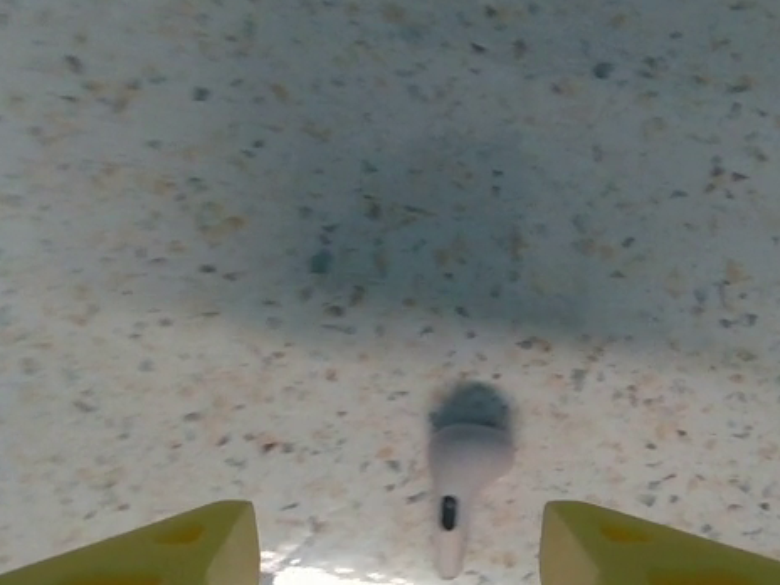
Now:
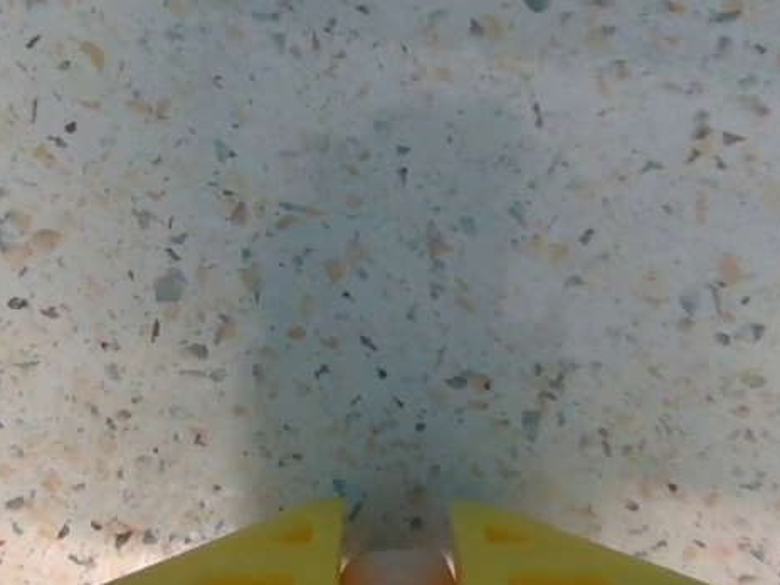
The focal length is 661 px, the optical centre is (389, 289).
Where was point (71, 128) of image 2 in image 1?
[258, 145]
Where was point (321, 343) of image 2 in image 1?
[428, 310]
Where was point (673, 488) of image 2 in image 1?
[682, 433]
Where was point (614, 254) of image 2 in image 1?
[647, 257]
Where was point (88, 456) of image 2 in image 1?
[248, 385]
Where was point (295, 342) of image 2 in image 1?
[408, 308]
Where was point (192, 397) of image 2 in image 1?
[329, 345]
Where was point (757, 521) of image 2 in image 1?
[744, 463]
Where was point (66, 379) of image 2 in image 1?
[237, 326]
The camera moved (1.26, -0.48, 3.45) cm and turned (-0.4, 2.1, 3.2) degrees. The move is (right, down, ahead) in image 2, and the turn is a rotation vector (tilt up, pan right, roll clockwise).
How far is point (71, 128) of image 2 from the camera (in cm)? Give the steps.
Same point in image 1: (258, 145)
Lens distortion: small
With the camera's turn undone = (258, 145) rotated by (0.4, -2.1, -3.2) degrees = (224, 147)
Disparity in x = 224 - 71 = 153 px
Pixels from centre = 224 - 389 = -165 px
Depth = (focal length × move right - pixels from centre × move ahead) / disparity = (661 × 1.26 - (-165) × 3.45) / 153 = (832.86 - (-569.25)) / 153 = 1402.11 / 153 = 9.2 cm
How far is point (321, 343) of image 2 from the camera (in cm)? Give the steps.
Same point in image 1: (428, 310)
Lens distortion: small
With the camera's turn undone = (428, 310) rotated by (0.4, -2.1, -3.2) degrees = (405, 304)
Disparity in x = 405 - 321 = 84 px
Pixels from centre = 405 - 389 = 16 px
Depth = (focal length × move right - pixels from centre × move ahead) / disparity = (661 × 1.26 - 16 × 3.45) / 84 = (832.86 - 55.2) / 84 = 777.66 / 84 = 9.3 cm
